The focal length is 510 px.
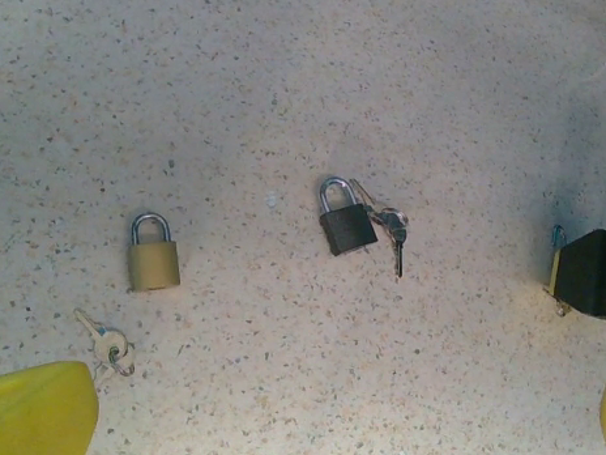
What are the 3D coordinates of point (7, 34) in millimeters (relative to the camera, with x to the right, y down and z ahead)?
(-164, -108, 289)

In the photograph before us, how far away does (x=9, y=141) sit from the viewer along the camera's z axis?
0.274 meters

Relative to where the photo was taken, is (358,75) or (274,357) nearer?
(274,357)

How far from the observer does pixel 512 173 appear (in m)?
0.421

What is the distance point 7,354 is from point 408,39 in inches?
14.01

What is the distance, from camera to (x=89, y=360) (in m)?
0.261

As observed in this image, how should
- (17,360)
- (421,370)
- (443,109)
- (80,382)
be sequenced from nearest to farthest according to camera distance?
(80,382)
(17,360)
(421,370)
(443,109)

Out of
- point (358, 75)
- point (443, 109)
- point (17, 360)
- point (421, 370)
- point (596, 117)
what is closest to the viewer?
point (17, 360)

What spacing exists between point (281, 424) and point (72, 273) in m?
0.137

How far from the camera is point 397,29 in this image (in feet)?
1.361

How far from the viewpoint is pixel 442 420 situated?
328mm

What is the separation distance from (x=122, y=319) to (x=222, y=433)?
80 mm

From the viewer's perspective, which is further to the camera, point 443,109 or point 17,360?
point 443,109

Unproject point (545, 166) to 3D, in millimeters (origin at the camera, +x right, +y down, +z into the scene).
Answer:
(218, -55, 441)

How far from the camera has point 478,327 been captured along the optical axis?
36.1 centimetres

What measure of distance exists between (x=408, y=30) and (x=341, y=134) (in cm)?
13.1

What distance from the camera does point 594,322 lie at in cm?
41.0

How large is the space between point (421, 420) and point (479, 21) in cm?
36.0

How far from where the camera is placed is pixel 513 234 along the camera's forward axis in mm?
401

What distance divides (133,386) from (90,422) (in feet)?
0.583

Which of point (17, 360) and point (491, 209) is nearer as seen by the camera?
point (17, 360)

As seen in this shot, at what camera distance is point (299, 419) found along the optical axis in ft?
0.961

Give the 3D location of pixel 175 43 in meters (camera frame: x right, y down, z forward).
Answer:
(-0.082, -0.118, 0.328)
